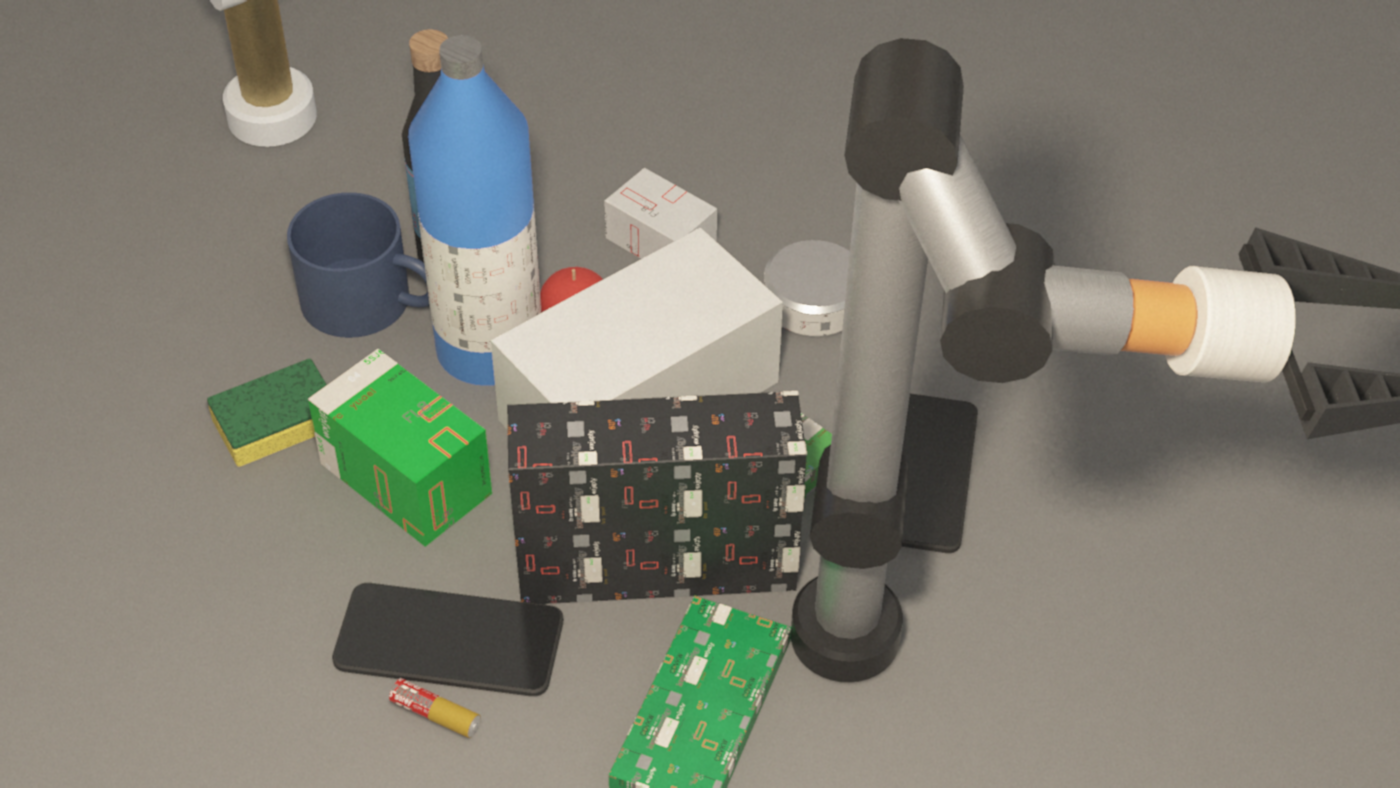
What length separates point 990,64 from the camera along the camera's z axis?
6.409 ft

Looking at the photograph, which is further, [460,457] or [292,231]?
[292,231]

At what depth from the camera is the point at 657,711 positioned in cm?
145.9

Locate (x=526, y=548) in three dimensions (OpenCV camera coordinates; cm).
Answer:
(-12.4, 11.0, 149.0)

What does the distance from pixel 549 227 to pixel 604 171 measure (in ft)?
0.277

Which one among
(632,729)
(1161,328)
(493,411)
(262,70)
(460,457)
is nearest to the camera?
(1161,328)

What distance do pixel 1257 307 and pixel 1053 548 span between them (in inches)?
17.85

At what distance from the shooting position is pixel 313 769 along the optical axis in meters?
1.450

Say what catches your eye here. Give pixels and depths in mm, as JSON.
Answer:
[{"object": "box", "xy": [401, 446], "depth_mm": 1540}]

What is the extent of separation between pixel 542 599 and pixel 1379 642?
61.4 cm

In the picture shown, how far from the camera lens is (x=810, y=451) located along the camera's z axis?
1.605 m

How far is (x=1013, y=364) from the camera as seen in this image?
1150 millimetres

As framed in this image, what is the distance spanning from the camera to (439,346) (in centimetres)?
168.0

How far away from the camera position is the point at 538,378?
1.563m

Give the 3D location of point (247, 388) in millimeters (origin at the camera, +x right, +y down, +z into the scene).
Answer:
(-356, -4, 1644)

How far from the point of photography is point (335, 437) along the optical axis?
1576 millimetres

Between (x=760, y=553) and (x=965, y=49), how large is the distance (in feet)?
2.180

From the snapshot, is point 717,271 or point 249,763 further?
point 717,271
